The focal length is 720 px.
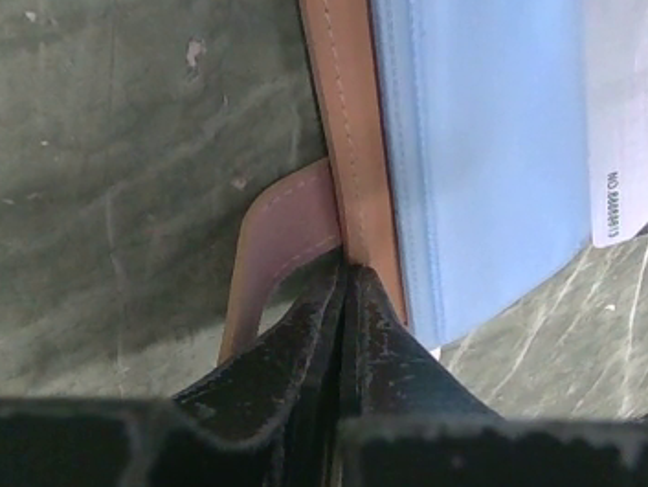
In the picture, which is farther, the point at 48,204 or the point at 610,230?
the point at 610,230

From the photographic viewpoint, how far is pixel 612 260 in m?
0.207

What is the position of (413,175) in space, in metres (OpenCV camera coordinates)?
(0.017, -0.013, 0.131)

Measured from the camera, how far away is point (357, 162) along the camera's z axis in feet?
0.417

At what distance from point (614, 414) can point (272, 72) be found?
228mm

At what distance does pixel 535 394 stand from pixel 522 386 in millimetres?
11

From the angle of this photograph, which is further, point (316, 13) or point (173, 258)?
point (173, 258)

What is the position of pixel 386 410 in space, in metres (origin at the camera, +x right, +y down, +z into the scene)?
(0.007, 0.018, 0.077)

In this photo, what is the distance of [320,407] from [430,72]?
0.061m

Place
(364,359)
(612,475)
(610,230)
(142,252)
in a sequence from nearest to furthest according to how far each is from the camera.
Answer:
(612,475) → (364,359) → (142,252) → (610,230)

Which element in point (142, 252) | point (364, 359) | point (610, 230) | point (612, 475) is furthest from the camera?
point (610, 230)

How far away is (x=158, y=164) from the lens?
116 mm

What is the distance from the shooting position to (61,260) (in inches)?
4.69

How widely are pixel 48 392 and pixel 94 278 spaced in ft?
0.086

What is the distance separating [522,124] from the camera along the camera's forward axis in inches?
5.37

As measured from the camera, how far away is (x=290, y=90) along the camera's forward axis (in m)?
0.119

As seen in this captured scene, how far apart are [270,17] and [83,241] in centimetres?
4.7

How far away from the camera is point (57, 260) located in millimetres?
119

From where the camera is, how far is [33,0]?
9.3 centimetres

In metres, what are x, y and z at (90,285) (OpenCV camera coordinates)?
(-0.039, 0.007, 0.125)

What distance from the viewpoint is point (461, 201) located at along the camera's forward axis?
0.141 metres

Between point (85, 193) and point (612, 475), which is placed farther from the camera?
point (85, 193)

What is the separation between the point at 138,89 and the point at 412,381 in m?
0.058
